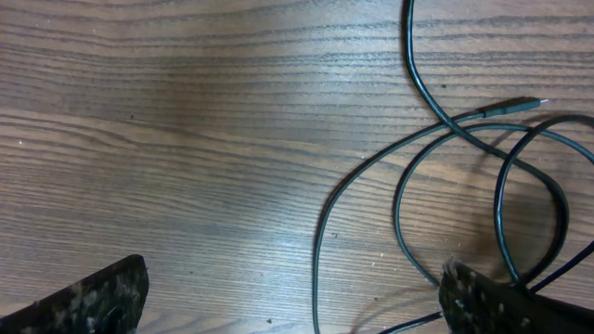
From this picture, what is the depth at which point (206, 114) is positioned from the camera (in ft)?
0.657

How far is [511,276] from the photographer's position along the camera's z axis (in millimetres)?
254

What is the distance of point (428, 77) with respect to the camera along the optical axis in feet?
0.655

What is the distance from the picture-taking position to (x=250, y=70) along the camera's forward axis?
19.2cm

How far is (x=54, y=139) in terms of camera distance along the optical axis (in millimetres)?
200

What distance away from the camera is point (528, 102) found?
0.207 metres

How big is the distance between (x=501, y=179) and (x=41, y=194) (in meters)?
0.336

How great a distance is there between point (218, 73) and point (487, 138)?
0.193 metres

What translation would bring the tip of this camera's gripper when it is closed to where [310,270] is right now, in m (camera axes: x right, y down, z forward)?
(0.011, 0.051, 0.152)

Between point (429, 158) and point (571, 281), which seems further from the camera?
point (571, 281)

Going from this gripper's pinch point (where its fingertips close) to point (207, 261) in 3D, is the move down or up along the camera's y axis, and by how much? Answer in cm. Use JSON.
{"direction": "down", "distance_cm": 4.1}

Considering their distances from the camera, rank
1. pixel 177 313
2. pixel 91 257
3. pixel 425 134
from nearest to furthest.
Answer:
pixel 425 134 → pixel 91 257 → pixel 177 313

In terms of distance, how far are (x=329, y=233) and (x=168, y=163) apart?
5.13 inches

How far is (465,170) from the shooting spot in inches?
8.83

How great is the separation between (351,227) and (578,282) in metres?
0.219

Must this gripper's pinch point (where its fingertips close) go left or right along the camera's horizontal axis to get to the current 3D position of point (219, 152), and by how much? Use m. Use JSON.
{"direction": "left", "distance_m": 0.054}

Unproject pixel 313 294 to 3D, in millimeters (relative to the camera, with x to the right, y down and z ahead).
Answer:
(13, 107, 255)

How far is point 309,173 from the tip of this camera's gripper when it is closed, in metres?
0.127

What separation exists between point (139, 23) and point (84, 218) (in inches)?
5.71

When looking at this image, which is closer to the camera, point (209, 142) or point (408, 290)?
point (209, 142)

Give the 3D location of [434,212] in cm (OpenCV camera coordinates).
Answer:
(10.7, 3.6, 23.6)

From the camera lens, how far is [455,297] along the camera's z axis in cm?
8.7

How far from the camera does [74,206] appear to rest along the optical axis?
0.217 meters

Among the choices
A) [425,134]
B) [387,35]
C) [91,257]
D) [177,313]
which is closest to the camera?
[387,35]

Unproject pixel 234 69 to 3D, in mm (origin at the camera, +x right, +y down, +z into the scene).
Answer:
(-41, -63, 191)

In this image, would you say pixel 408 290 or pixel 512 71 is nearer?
pixel 512 71

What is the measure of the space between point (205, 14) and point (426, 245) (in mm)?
233
